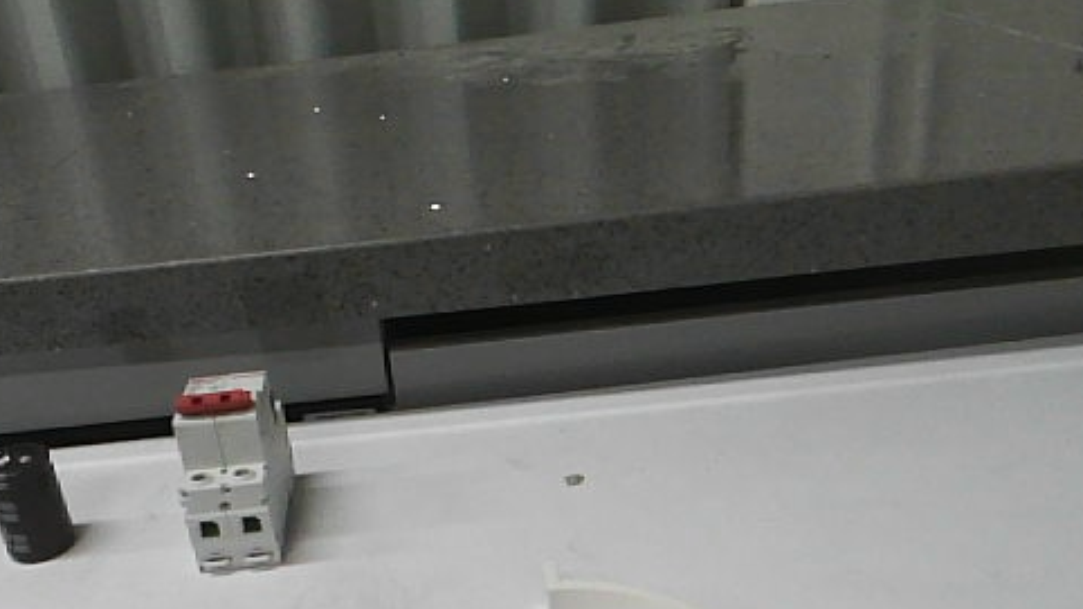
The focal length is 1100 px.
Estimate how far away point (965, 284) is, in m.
0.563
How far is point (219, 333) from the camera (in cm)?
55.3
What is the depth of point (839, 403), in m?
0.542
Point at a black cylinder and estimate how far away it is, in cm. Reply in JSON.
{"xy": [21, 486], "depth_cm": 47.7}
